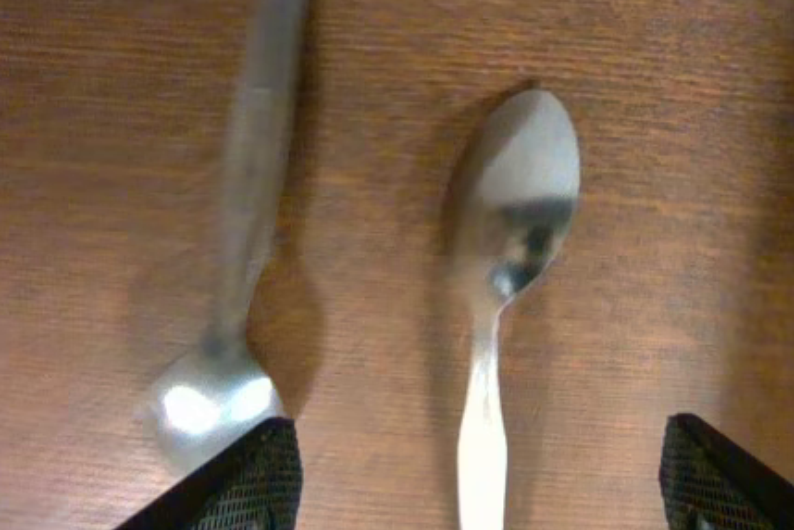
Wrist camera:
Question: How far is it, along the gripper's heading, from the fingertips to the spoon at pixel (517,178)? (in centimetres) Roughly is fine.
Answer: 5 centimetres

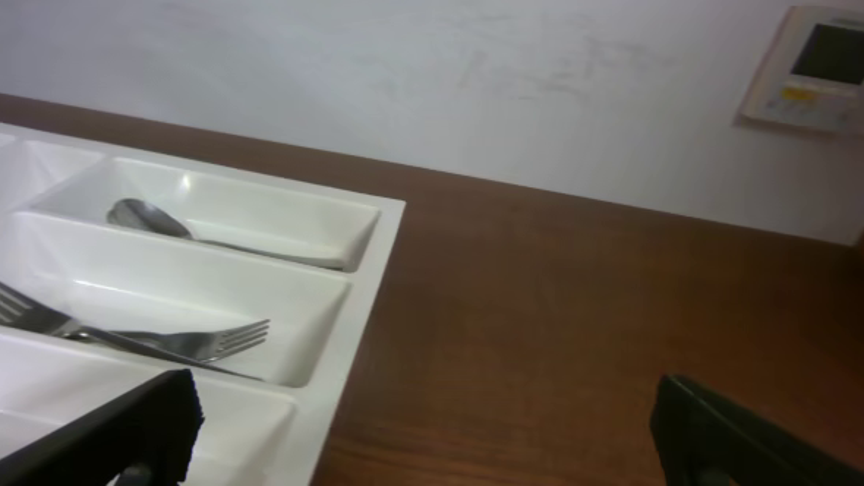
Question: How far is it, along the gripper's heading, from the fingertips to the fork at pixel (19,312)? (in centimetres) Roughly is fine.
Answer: 17 centimetres

